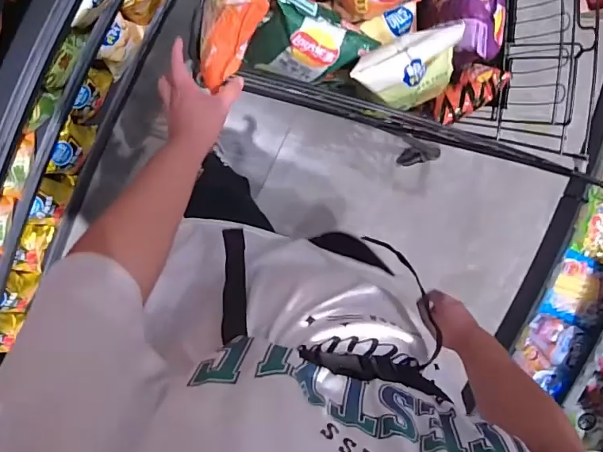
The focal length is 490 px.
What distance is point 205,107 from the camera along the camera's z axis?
0.578 metres

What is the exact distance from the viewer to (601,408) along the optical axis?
1223 millimetres

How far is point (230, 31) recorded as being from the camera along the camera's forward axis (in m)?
0.577

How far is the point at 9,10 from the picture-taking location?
23.71 inches

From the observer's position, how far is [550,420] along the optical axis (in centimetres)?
41.0

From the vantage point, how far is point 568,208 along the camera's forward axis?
5.076 ft

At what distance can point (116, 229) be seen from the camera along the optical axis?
408 millimetres
